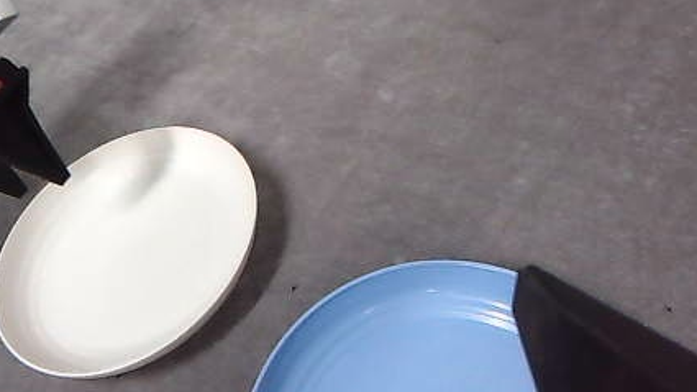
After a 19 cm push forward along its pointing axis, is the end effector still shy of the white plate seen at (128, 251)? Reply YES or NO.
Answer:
YES
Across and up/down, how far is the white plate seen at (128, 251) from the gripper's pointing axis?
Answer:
3 in left / 8 in down.
